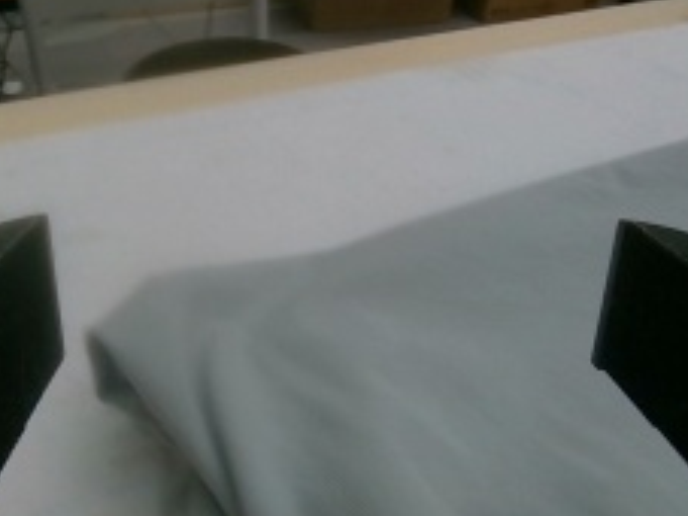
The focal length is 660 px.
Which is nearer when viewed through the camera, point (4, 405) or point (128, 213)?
point (4, 405)

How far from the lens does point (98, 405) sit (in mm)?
186

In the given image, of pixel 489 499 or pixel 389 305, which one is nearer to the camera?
pixel 489 499

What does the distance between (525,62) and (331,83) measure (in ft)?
0.406

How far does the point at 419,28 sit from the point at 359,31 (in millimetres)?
221

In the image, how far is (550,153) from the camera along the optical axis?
0.319 m

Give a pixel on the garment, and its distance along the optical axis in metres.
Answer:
(528, 377), 0.181 metres

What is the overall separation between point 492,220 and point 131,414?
0.447ft

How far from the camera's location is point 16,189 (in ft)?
0.880

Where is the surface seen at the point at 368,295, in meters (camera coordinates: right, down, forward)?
(0.007, 0.011, 0.197)

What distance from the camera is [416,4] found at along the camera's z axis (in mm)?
2273

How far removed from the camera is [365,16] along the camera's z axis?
223.5 cm

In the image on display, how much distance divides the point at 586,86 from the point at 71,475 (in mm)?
335

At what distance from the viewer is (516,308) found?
0.662 feet

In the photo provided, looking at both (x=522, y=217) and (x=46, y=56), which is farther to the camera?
(x=46, y=56)

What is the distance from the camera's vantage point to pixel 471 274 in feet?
0.691

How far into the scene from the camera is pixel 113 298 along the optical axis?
0.724 ft

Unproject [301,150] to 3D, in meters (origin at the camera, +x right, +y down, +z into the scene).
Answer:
(-0.020, -0.051, 0.308)
